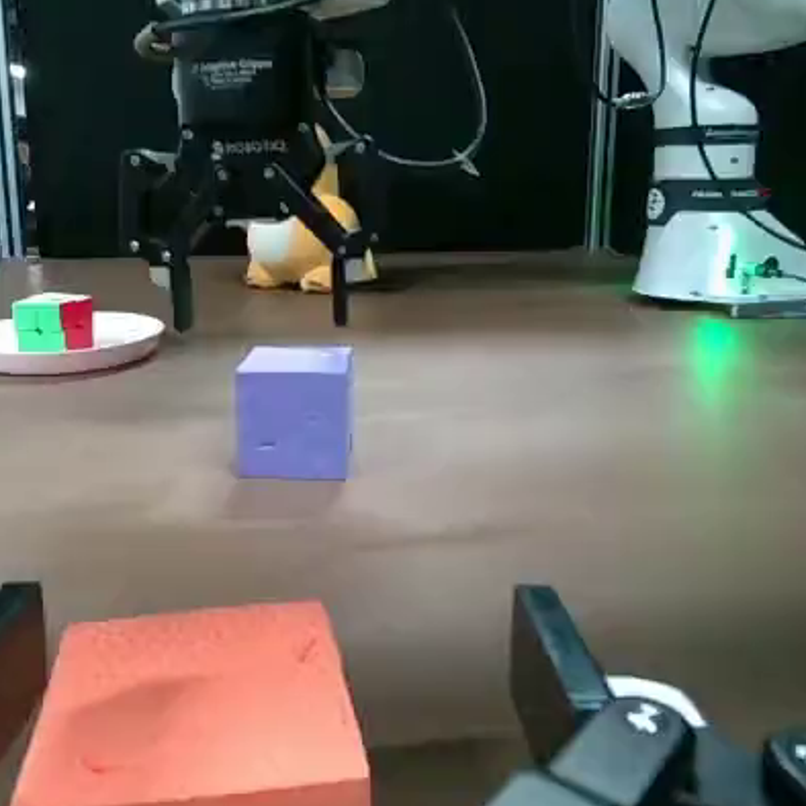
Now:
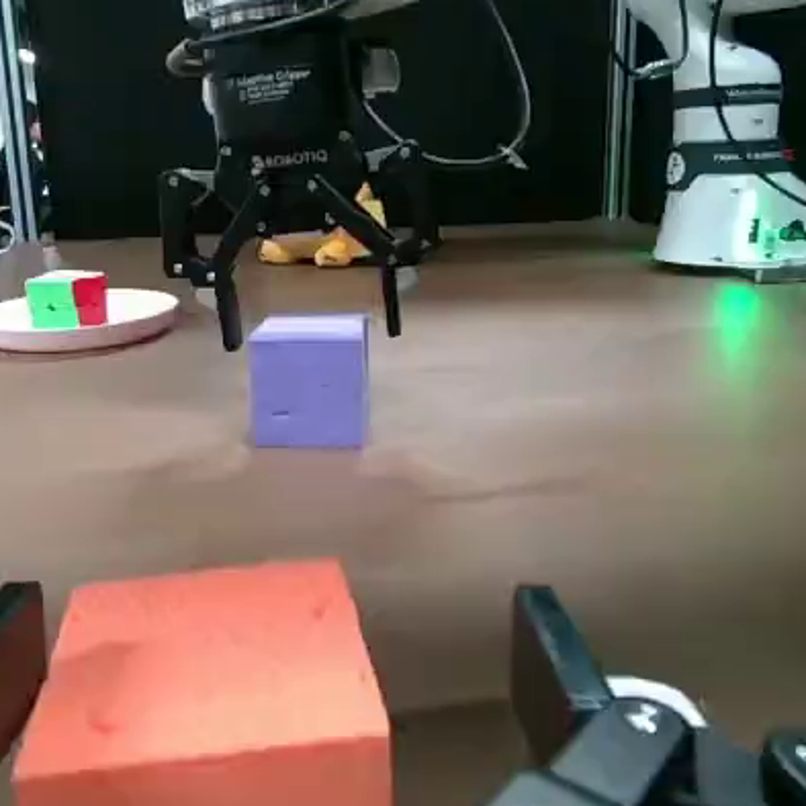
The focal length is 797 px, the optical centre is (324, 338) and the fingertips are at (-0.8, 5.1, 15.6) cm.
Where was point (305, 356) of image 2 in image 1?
[292, 388]
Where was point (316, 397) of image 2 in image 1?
[301, 429]
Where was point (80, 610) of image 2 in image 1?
[72, 647]
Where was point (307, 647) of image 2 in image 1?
[292, 690]
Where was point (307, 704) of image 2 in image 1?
[291, 748]
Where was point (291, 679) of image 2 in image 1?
[276, 722]
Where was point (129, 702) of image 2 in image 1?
[121, 743]
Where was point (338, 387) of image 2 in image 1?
[323, 419]
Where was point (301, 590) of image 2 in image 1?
[286, 631]
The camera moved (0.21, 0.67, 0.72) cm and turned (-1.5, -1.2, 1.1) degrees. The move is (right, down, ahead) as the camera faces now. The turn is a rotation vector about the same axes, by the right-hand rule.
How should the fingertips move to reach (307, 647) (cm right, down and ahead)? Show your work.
Same point in image 1: (292, 690)
Lens distortion: small
With the camera's turn undone = (292, 690) rotated by (1.5, 1.2, -1.1) degrees = (315, 666)
Parallax in y = 666 - 647 = 19 px
Pixels from centre = 666 - 338 = 328 px
Depth = (focal length * move down - pixels from centre * move ahead) / parallax = (797 * 0.67 - 328 * 0.72) / 19 = (533.99 - 236.16) / 19 = 297.83 / 19 = 15.7 cm
Right of the camera = (x - centre x) * depth / focal length = (307 - 324) * 15.7 / 797 = -0.3 cm
Down from the camera = (y - centre y) * depth / focal length = (647 - 338) * 15.7 / 797 = 6.1 cm
Offset = (right, down, depth) - fingertips = (-0.3, 6.1, 15.7) - (-0.8, 5.1, 15.6) = (0.5, 1.0, 0.1) cm
Between the fingers? maybe
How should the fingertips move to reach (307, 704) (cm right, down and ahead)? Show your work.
Same point in image 1: (291, 748)
Lens distortion: small, but there's too little parallax to triangulate reliably
Depth: about 13.8 cm
Right of the camera = (x - centre x) * depth / focal length = (307 - 324) * 13.8 / 797 = -0.3 cm
Down from the camera = (y - centre y) * depth / focal length = (704 - 338) * 13.8 / 797 = 6.3 cm
Offset = (right, down, depth) - fingertips = (-0.3, 6.3, 13.8) - (-0.8, 5.1, 15.6) = (0.5, 1.2, -1.8) cm
Between the fingers? maybe
